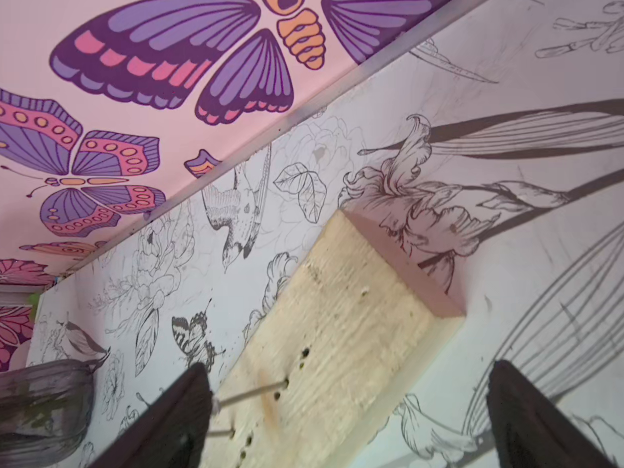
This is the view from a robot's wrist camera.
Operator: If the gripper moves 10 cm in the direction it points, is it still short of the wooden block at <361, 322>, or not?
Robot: no
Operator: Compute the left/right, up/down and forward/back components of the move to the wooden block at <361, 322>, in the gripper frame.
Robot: right by 0.6 cm, down by 4.8 cm, forward by 6.6 cm
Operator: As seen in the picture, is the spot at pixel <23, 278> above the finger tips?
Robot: yes
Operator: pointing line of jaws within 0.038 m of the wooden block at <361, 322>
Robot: no
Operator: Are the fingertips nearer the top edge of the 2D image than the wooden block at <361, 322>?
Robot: no
